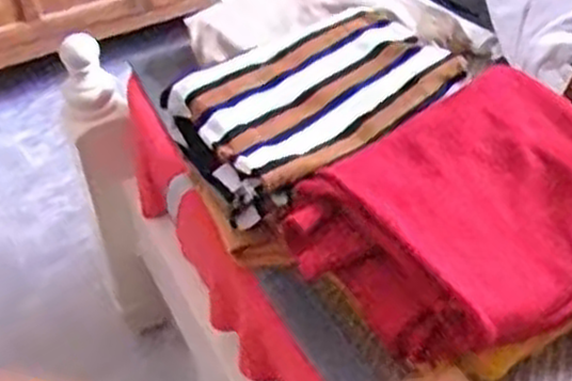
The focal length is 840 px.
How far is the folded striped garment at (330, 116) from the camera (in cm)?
79.8
